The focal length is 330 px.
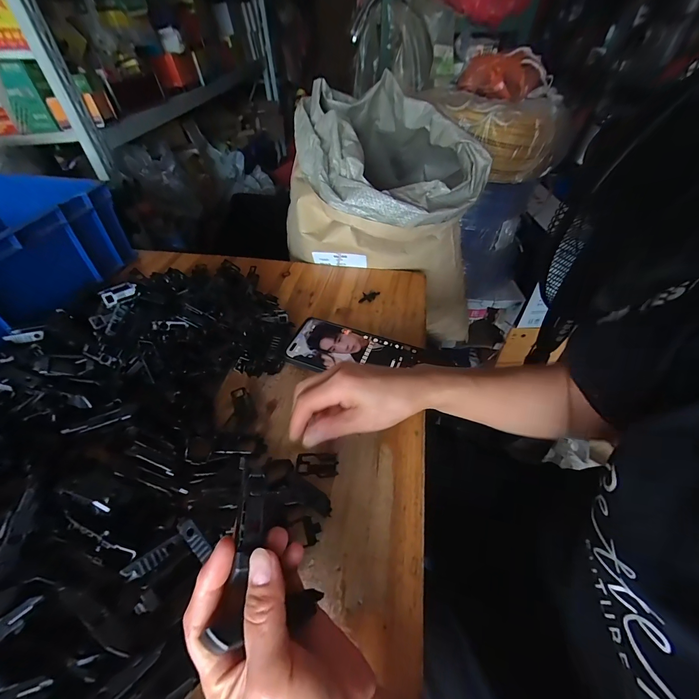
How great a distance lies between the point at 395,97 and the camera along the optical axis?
22.26 inches

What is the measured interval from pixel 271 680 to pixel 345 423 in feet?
0.542

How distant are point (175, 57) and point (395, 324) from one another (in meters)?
1.281

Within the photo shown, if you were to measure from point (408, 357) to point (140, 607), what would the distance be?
0.320 meters

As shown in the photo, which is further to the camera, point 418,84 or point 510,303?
point 510,303

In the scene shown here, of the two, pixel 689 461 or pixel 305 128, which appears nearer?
pixel 689 461

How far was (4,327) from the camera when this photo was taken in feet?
1.301

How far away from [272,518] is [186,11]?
63.91 inches

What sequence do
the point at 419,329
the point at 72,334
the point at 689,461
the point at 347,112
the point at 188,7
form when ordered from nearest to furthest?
1. the point at 689,461
2. the point at 72,334
3. the point at 419,329
4. the point at 347,112
5. the point at 188,7

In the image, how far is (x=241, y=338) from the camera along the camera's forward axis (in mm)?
388

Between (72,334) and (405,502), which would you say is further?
(72,334)

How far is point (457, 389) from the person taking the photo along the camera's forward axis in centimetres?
30.2

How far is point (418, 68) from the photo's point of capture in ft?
2.479

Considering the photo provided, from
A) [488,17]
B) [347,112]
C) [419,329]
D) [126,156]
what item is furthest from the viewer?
[126,156]

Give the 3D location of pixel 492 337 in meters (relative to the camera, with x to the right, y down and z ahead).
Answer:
(0.445, -0.036, 1.027)

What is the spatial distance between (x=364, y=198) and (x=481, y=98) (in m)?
0.416

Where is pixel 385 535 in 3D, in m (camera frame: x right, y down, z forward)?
(0.030, 0.154, 0.274)

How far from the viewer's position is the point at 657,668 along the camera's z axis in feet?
0.590

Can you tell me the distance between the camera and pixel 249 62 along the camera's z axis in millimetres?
1687

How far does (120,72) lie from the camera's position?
880 millimetres

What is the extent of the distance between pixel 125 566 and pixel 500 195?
84.2 cm

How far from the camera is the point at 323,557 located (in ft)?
0.867

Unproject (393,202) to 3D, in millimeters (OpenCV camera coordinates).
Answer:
(60, -201, 450)
